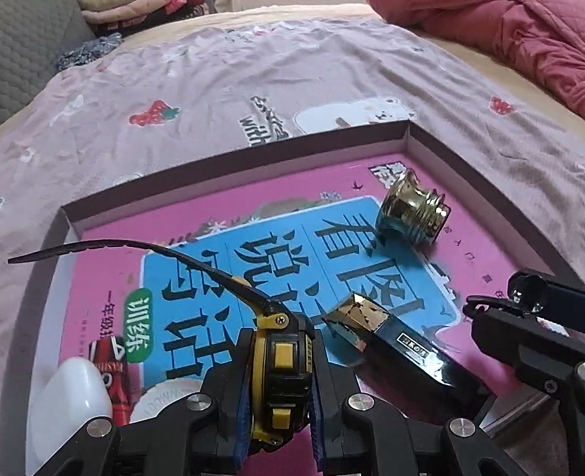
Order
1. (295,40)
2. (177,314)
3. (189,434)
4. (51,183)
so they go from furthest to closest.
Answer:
(295,40) → (51,183) → (177,314) → (189,434)

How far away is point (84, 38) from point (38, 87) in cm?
61.7

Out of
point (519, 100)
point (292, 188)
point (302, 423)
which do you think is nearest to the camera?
point (302, 423)

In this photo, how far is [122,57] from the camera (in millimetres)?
692

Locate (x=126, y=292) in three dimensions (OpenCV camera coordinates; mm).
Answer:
(-104, 33, 186)

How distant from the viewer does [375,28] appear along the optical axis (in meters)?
0.72

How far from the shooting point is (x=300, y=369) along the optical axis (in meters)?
0.09

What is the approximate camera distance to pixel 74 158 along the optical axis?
335 mm

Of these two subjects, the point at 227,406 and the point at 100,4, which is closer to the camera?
the point at 227,406

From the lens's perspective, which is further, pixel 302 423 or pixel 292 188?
pixel 292 188

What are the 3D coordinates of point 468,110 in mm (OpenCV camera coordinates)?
(218, -160, 343)

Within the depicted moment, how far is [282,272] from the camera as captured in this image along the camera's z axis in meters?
0.19

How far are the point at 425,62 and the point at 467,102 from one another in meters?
0.16

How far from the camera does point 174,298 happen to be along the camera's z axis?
17.9cm

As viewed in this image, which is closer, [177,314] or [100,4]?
[177,314]

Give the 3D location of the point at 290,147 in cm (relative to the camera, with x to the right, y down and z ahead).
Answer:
(-0.2, -7.1, 24.9)

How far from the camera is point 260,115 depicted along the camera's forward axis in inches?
14.40

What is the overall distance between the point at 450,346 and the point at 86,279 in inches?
9.02

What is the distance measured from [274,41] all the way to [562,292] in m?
0.66

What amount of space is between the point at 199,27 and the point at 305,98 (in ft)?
3.18

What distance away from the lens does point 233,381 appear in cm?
8.6

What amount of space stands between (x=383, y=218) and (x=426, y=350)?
81 mm

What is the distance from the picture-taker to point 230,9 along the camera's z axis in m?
2.08
